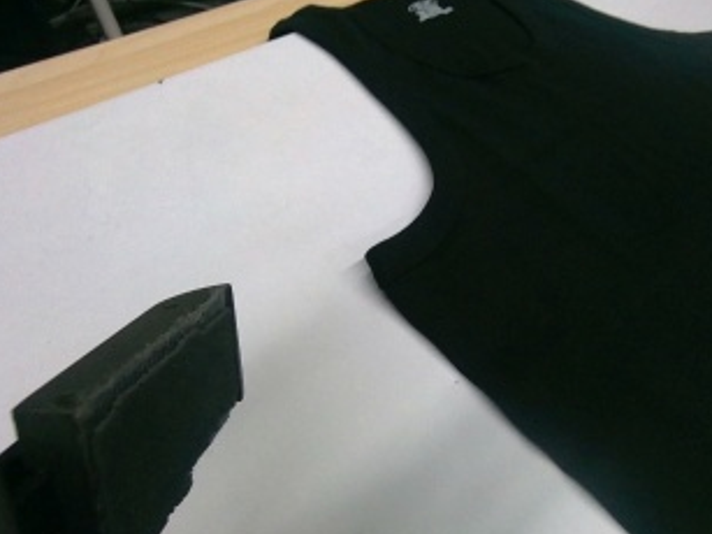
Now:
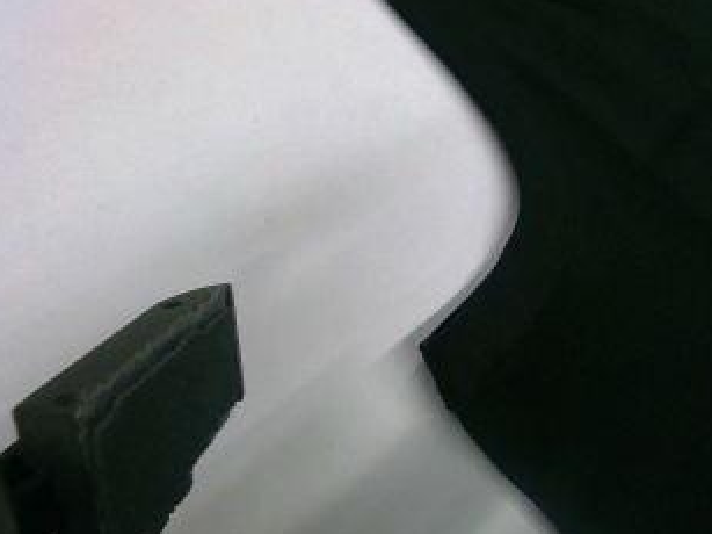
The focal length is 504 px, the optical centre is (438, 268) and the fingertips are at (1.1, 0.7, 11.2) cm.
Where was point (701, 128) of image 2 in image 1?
[561, 147]
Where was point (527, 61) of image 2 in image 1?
[449, 113]
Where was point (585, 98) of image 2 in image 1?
[484, 132]
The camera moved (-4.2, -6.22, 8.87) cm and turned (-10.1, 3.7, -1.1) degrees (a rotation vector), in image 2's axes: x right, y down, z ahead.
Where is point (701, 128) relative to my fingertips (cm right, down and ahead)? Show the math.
Same point in image 1: (561, 147)
Lens distortion: small
Without the rotation = (561, 147) rotated by (10.1, -3.7, 1.1) degrees = (536, 53)
Shift in x = 536 - 701 = -165 px
Pixels from centre = 536 - 438 = 98 px
Depth = (focal length × move right - pixels from centre × move ahead) / shift = (504 × (-4.2) - 98 × 8.87) / (-165) = (-2116.8 - 869.26) / (-165) = -2986.06 / (-165) = 18.1 cm
Right of the camera ≈ 9.6 cm
Down from the camera ≈ -5.0 cm
Offset = (right, down, depth) - fingertips = (9.6, -5.0, 18.1) - (1.1, 0.7, 11.2) = (8.5, -5.7, 6.9) cm
Between the fingers? no
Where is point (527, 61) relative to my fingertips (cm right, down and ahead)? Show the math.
Same point in image 1: (449, 113)
Lens distortion: small
Without the rotation = (449, 113) rotated by (10.1, -3.7, 1.1) degrees = (420, 9)
Shift in x = 420 - 527 = -107 px
Pixels from centre = 420 - 438 = -18 px
Depth = (focal length × move right - pixels from centre × move ahead) / shift = (504 × (-4.2) - (-18) × 8.87) / (-107) = (-2116.8 - (-159.66)) / (-107) = -1957.14 / (-107) = 18.3 cm
Right of the camera = (x - centre x) × depth / focal length = (527 - 438) × 18.3 / 504 = 3.2 cm
Down from the camera = (y - centre y) × depth / focal length = (61 - 268) × 18.3 / 504 = -7.5 cm
Offset = (right, down, depth) - fingertips = (3.2, -7.5, 18.3) - (1.1, 0.7, 11.2) = (2.1, -8.2, 7.1) cm
Between the fingers? no
